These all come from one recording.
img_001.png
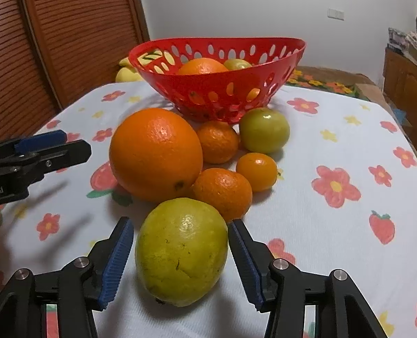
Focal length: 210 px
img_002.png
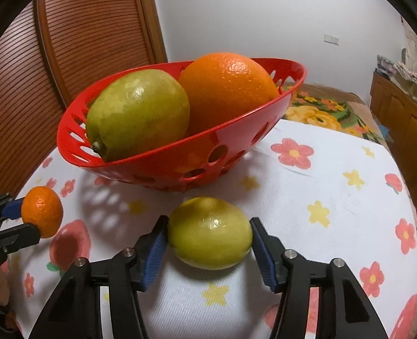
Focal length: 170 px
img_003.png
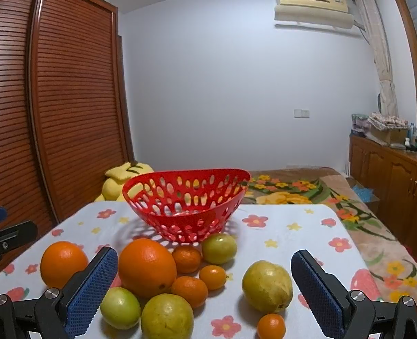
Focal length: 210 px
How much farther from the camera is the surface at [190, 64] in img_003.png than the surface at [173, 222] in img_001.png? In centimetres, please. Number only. 196.9
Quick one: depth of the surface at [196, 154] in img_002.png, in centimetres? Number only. 7.7
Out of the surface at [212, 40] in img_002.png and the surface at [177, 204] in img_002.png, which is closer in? surface at [177, 204] in img_002.png
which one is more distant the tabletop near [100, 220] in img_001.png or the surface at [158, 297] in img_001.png tabletop near [100, 220] in img_001.png
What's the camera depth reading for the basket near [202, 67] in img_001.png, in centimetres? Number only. 24.2
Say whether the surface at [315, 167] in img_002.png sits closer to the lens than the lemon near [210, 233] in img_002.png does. No.
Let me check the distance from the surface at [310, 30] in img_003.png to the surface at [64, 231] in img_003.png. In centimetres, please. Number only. 258.7
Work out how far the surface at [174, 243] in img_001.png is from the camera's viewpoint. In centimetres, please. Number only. 10.2
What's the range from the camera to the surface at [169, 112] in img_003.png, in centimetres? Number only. 227.7
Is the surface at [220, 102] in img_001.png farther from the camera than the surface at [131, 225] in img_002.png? Yes.
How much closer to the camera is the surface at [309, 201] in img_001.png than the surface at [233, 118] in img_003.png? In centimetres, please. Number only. 200.1
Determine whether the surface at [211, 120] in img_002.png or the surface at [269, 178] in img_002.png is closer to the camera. surface at [211, 120] in img_002.png
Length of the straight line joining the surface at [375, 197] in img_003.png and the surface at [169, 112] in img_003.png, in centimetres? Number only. 225.8
